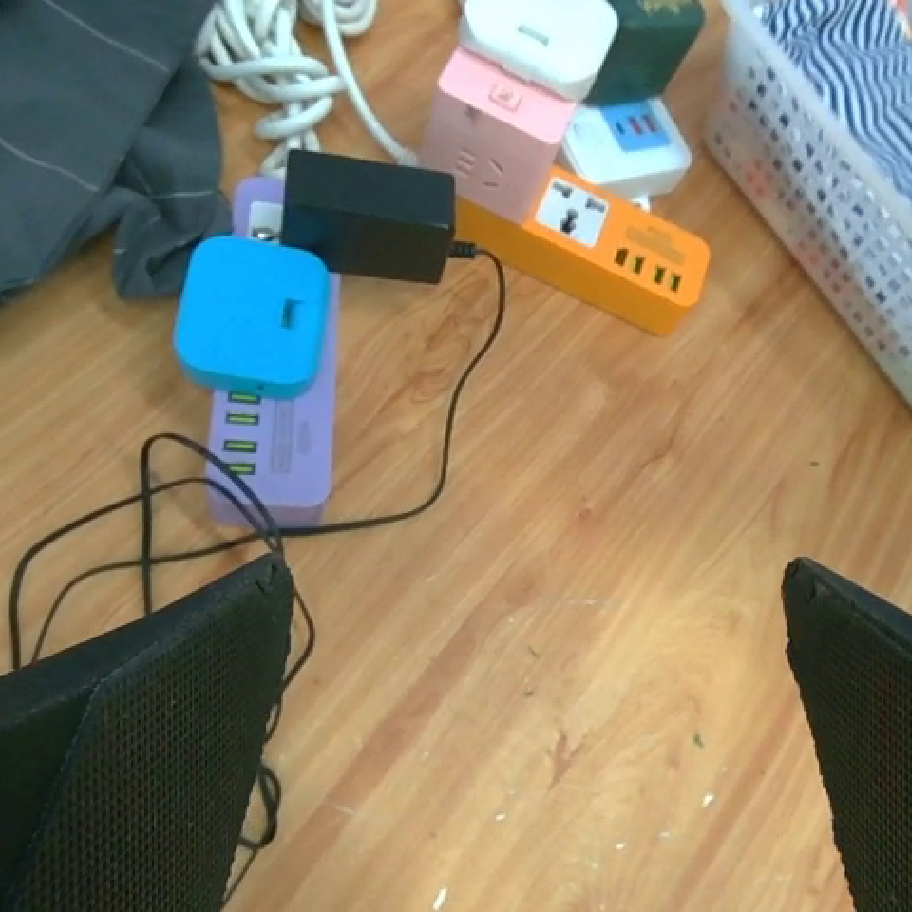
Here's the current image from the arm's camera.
Q1. Scanning the photo from its left edge to its right, does the centre come after or before the purple socket strip at column 268, row 432?
A1. After

Q2. Seen from the wrist camera, if the arm fetches the plug at column 369, row 209 and brings it back to the gripper's starting point, is the trip back a move to the left?
A2. No

Q3. When the gripper slides sideways to push the plug at column 369, row 209, which side of the gripper trails, right or left, from the camera's view?
A3. Right

Q4. On a round trip from its current spot to the purple socket strip at column 268, row 432 and back, does the gripper's outbound leg head left in the camera view?
A4. Yes

Q5. Pulling a blind down over this picture from the top, which disappears first: the purple socket strip at column 268, row 432 or the plug at column 369, row 209?
A5. The plug

